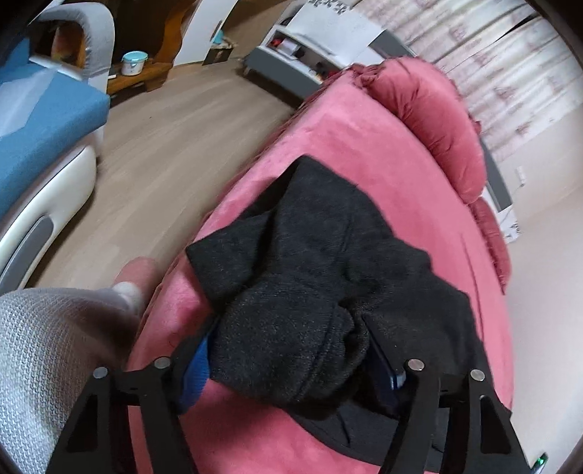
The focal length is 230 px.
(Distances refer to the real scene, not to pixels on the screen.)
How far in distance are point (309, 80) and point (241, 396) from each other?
148.8 cm

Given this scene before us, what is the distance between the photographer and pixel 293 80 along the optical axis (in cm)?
119.0

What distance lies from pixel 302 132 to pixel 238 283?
0.252 metres

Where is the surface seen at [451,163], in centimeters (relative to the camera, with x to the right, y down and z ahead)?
(73.8, -35.5, 84.2)

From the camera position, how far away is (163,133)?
0.726 meters

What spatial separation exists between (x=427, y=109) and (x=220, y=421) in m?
1.096

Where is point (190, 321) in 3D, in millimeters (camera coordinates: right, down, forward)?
(-59, 48, 119)

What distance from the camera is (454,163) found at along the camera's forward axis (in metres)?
0.836

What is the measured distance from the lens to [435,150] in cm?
85.1

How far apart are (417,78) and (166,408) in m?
1.122

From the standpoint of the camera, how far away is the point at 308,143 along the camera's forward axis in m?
0.285

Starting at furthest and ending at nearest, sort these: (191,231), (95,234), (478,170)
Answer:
(478,170), (191,231), (95,234)

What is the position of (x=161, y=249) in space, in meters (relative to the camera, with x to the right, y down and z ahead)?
(-0.347, 0.028, 0.548)

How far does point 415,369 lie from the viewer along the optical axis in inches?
2.47

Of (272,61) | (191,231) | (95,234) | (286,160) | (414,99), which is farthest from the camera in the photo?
(272,61)

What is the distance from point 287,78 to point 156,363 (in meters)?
1.530

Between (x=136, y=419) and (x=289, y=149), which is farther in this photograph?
(x=289, y=149)

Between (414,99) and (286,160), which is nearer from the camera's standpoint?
(286,160)

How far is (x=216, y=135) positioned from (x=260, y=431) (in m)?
0.992

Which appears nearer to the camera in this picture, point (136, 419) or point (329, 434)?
point (136, 419)

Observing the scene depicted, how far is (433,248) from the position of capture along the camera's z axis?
0.346 metres

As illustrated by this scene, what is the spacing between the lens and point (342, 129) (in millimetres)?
367

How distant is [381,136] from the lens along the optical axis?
1.549 feet
